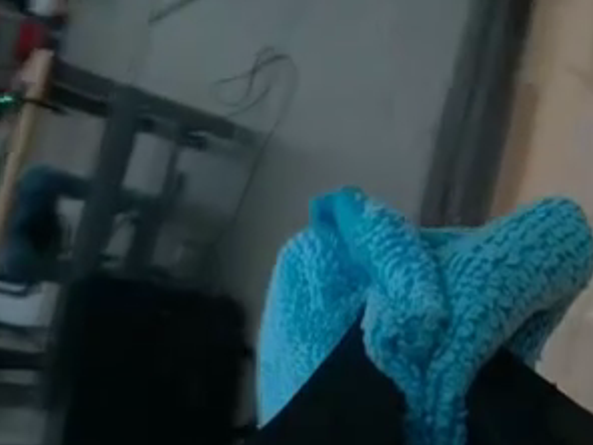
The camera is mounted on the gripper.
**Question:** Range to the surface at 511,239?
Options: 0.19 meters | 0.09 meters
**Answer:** 0.09 meters

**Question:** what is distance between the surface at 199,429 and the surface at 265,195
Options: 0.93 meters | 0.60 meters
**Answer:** 0.93 meters

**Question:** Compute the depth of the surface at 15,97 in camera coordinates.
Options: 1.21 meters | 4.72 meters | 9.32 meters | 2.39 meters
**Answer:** 2.39 meters

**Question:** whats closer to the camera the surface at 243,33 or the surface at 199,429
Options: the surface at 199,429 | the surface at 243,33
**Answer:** the surface at 199,429

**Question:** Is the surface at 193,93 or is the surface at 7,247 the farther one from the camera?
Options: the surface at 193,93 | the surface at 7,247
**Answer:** the surface at 193,93

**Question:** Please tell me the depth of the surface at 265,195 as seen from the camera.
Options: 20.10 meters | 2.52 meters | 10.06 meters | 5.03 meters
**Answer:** 2.52 meters

